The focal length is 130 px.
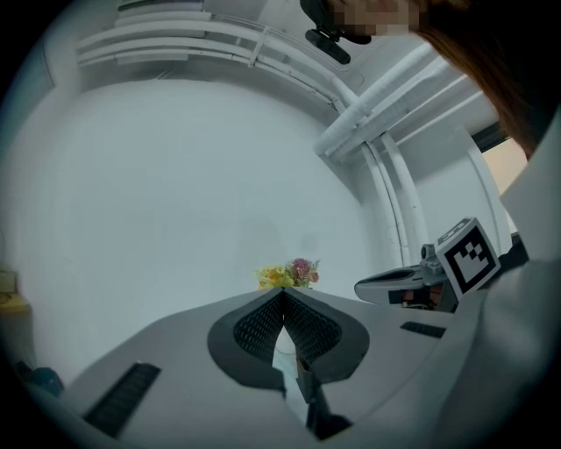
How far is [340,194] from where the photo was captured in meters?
1.07

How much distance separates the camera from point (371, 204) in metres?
1.14

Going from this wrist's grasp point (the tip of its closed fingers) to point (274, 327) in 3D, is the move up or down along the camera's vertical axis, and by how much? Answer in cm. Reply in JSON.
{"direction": "down", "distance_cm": 3.0}

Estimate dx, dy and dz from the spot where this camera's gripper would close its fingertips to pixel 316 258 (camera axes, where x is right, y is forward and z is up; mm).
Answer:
(206, 663, -157)

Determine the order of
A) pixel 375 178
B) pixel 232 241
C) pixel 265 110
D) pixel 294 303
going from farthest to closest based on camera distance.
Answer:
pixel 265 110, pixel 375 178, pixel 232 241, pixel 294 303

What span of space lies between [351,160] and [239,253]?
4.584ft

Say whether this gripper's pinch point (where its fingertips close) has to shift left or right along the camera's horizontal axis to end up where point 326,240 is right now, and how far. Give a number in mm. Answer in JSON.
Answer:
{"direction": "right", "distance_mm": 290}

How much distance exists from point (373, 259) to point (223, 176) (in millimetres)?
1367

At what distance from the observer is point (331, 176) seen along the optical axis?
1.08 metres

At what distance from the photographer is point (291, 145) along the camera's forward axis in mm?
958

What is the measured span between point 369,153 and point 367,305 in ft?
4.10

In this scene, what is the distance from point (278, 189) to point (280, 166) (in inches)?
7.47

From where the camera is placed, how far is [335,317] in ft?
0.20

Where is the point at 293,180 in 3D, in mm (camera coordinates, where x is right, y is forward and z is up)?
(78, 856, 290)

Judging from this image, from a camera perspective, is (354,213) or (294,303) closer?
(294,303)

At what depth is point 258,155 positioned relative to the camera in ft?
2.56

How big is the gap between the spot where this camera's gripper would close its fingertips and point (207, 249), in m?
0.53

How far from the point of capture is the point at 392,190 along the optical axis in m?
0.77

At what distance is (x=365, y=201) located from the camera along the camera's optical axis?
119.7 cm

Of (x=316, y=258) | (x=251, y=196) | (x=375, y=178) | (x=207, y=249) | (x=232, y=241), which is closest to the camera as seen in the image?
(x=207, y=249)

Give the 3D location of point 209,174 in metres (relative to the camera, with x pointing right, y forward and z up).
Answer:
(-0.369, 0.612, 0.252)

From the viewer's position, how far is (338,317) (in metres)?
0.06

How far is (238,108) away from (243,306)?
4.156 feet

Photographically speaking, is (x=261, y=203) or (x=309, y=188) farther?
(x=309, y=188)

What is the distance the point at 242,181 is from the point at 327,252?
67.2 centimetres

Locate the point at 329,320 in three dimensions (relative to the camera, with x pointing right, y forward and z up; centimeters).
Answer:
(2.6, 6.1, -5.4)
